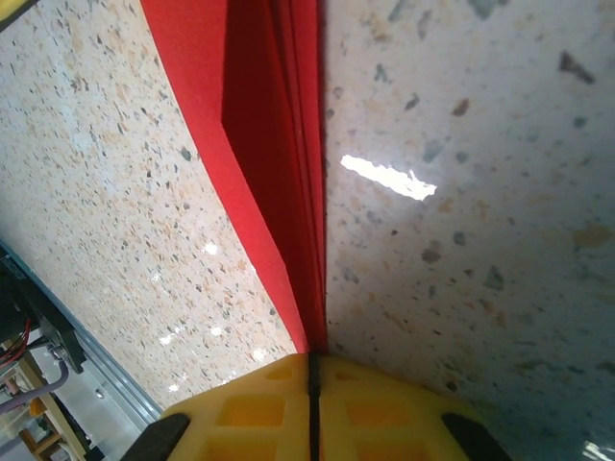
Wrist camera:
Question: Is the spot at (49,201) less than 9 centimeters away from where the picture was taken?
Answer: no

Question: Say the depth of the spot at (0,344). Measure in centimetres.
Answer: 34.8 centimeters

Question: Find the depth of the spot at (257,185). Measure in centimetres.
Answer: 7.1 centimeters

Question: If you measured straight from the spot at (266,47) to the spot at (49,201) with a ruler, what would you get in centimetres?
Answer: 18.0 centimeters

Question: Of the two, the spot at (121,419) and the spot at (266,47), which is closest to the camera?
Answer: the spot at (266,47)

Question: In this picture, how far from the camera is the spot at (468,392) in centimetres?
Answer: 6.7 centimeters

